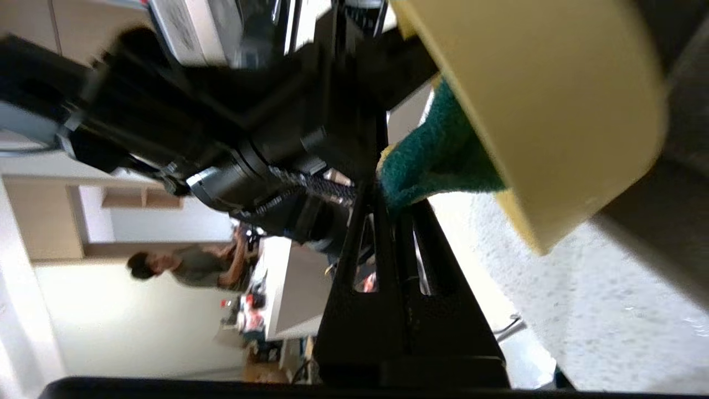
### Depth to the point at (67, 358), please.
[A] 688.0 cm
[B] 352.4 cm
B

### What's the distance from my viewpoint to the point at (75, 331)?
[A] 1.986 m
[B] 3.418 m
B

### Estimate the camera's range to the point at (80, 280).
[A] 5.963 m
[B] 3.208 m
B

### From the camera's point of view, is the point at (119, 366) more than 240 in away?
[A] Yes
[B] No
B

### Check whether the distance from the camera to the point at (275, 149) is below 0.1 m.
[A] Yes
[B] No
B

